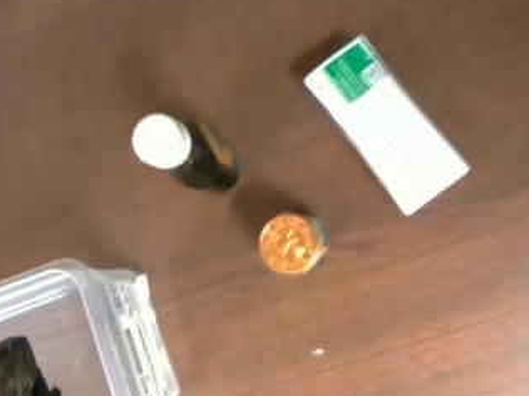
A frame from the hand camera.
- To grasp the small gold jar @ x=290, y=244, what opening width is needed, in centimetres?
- It's about 4.7 centimetres across.
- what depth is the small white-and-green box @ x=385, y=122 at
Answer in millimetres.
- Its depth is about 386 millimetres.
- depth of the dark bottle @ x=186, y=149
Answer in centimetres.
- I'd say 31.9 centimetres.
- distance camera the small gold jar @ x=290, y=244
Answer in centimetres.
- Roughly 36.4 centimetres from the viewpoint.
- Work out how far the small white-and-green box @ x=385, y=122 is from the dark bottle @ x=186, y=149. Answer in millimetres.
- Approximately 146 millimetres.
